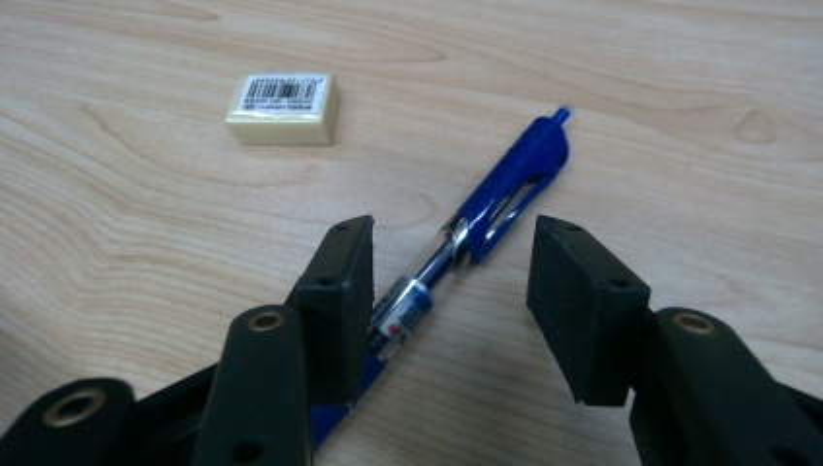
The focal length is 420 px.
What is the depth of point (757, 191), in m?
0.12
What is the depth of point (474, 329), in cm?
11.1
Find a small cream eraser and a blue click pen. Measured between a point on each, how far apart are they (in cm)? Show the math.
Small cream eraser: pixel (284, 105), depth: about 13.3 cm
Blue click pen: pixel (525, 171), depth: about 12.1 cm
Offset in the image plane: about 7.6 cm
Depth offset = 13.3 - 12.1 = 1.2 cm
Distance = sqrt(offset in the image plane^2 + depth offset^2) = sqrt(7.6^2 + 1.2^2) = 7.7 cm
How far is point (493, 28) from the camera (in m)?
0.16
